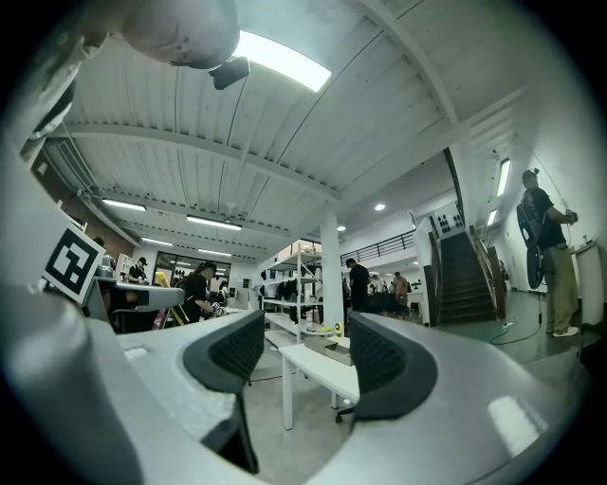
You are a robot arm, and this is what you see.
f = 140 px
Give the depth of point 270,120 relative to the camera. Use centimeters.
128.6 cm.
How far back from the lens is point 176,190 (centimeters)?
216.9 cm.
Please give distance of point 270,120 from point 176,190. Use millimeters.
2312 mm.
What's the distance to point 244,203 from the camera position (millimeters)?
2748 mm.
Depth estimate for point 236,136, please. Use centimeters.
143.1 cm.
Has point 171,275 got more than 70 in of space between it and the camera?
Yes.
